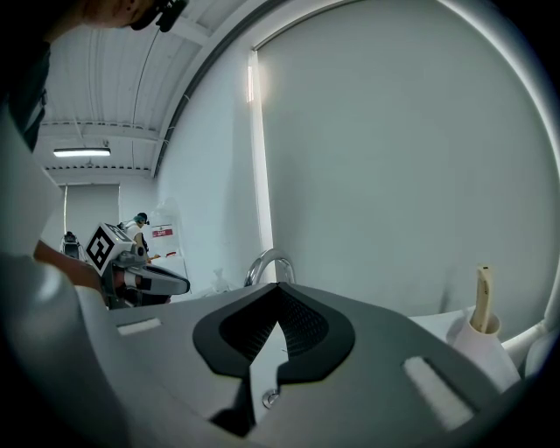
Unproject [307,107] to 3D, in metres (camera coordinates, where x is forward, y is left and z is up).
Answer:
(0.455, -0.113, 0.475)

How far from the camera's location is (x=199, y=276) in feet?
2.739

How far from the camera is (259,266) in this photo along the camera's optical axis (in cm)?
21.2

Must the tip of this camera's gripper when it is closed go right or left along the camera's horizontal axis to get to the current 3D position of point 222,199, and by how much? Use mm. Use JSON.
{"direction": "left", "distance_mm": 248}

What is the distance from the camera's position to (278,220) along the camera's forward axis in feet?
1.862

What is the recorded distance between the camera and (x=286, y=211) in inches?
21.36

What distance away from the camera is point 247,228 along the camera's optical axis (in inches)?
20.93

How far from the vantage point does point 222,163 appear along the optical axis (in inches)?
21.38

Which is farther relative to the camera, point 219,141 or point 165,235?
point 165,235

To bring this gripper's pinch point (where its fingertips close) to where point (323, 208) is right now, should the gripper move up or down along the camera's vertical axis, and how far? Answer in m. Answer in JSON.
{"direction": "up", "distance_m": 0.091}

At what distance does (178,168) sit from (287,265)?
1.359 meters

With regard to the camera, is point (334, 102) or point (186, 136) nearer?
point (334, 102)

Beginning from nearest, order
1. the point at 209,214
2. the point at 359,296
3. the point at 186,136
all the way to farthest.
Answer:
the point at 359,296
the point at 209,214
the point at 186,136

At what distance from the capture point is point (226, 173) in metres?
0.525

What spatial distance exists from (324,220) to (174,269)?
130.5 cm

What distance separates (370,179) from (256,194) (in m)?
0.453

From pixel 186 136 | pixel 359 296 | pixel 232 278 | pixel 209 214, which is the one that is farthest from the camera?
pixel 186 136

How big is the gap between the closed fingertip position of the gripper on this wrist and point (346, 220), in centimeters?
38.1

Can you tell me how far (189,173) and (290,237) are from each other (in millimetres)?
885

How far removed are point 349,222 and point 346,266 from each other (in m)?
0.151

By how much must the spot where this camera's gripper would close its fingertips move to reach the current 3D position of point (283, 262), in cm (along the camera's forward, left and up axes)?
(16.6, -1.4, -3.7)

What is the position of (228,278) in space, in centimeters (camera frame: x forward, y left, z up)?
(56.2, 24.2, -27.6)

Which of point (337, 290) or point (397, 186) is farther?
point (337, 290)

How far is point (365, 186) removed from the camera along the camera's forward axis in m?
0.370

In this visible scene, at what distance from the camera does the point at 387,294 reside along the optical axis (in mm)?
334

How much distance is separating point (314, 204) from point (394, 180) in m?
0.274

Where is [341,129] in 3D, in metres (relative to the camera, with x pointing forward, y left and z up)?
(0.392, -0.216, 0.322)
